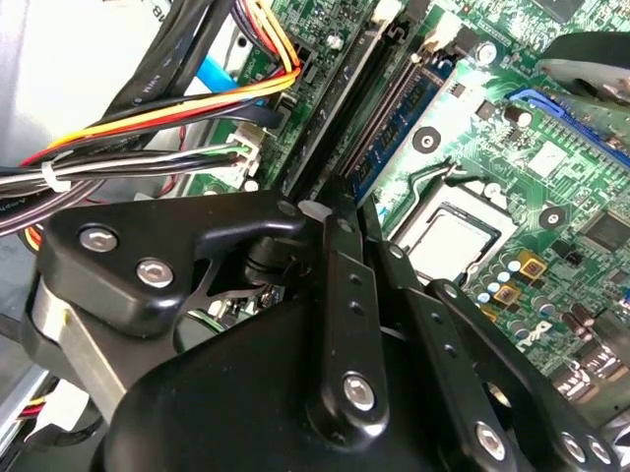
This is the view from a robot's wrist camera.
Q1. What depth does the camera see the spot at pixel (603, 281) at? (in cm)
A1. I'd say 20.2 cm.

Q2. What's the depth to the spot at pixel (286, 28)? (in cm)
A2. 14.6 cm, roughly.

Q3. How far would I have to move to get from the spot at pixel (603, 281) to the spot at pixel (463, 147) in a straight line? (in cm)
A3. roughly 11.4 cm

Q4. Which is the more distant of the spot at pixel (463, 147) and the spot at pixel (446, 377)?
A4. The spot at pixel (463, 147) is further.

Q5. What is the true 3D distance from the spot at pixel (446, 377) to the spot at pixel (412, 361)? (in cm)
A5. Looks like 1.1 cm.

Q6. Taking depth into account, what's the distance between the spot at pixel (286, 28) and the spot at pixel (141, 333)? (in cm)
A6. I'd say 12.3 cm.

Q7. So how far away from us is the spot at pixel (429, 357) in this picture? (in cm)
A7. It's roughly 8.3 cm from the lens.

